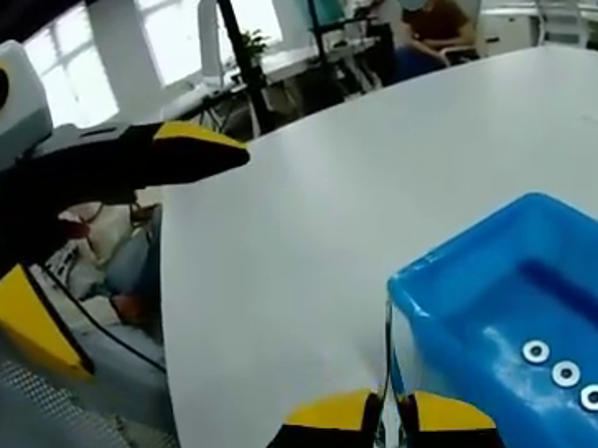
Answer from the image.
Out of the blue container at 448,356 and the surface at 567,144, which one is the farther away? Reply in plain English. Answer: My answer is the surface at 567,144.
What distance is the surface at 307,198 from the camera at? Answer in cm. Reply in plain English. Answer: Looks like 39.4 centimetres.
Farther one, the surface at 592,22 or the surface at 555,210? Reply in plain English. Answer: The surface at 592,22, I'd say.
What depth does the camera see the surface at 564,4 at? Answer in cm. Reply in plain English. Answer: Maybe 164.6 centimetres.
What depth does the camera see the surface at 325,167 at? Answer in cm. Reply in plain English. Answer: Roughly 44.6 centimetres from the viewpoint.
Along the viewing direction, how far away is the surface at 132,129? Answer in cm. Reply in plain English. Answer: Close to 15.4 centimetres.
